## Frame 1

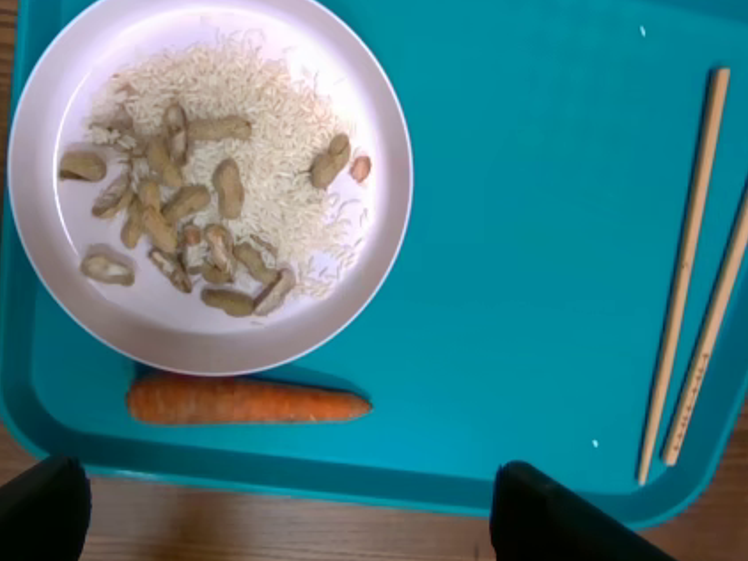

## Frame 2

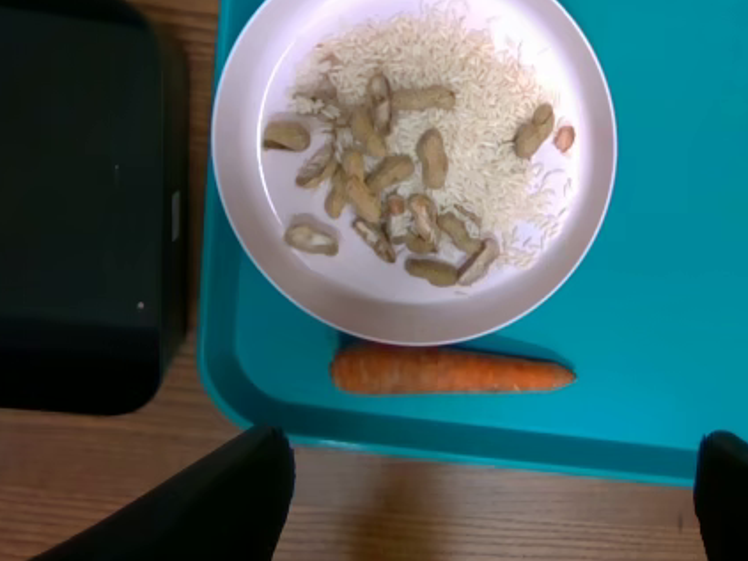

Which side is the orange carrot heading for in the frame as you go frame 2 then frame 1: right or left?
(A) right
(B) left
(B) left
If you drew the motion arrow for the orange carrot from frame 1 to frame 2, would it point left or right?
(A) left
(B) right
(B) right
